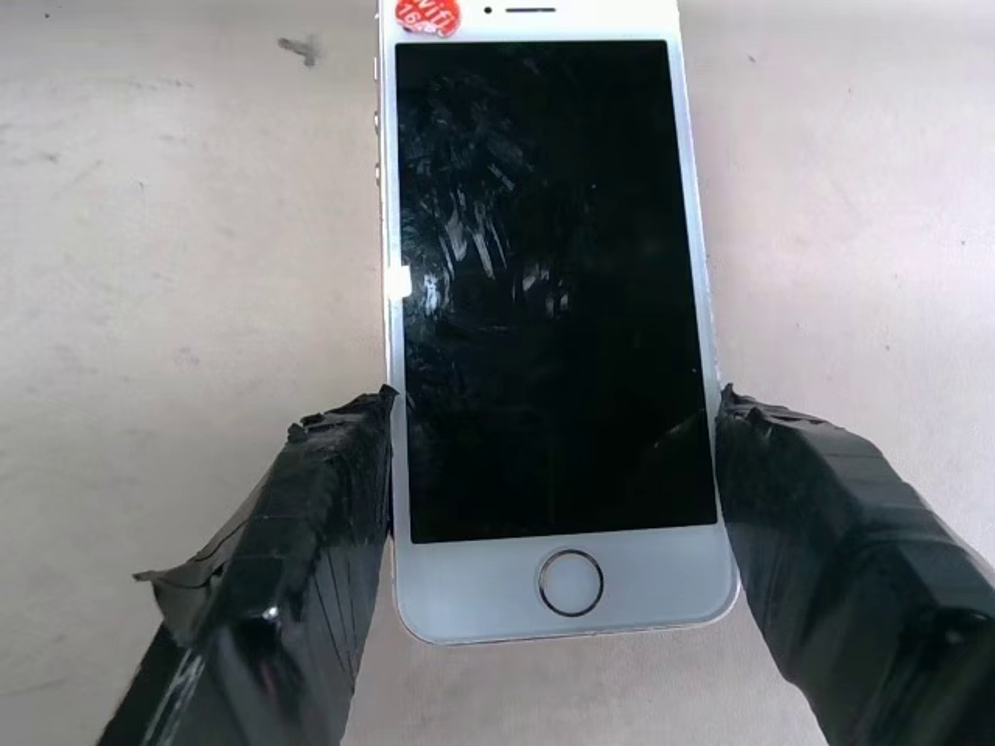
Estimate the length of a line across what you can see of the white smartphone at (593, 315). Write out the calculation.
True span ≈ 5.4 cm
Edge pixels: (386, 323), (709, 312)
Span in the image = sqrt((709 - 386)^2 + (323 - 312)^2) = 323 px
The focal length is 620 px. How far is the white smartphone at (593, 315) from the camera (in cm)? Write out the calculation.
Distance from the camera = focal length * true span / span in the image = 620 * 5.4 / 323 = 10.4 cm
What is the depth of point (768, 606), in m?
0.08
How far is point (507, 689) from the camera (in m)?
0.10
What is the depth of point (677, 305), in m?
0.10
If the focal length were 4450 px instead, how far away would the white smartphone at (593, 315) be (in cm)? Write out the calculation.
Distance from the camera = focal length * true span / span in the image = 4450 * 5.4 / 323 = 74.4 cm
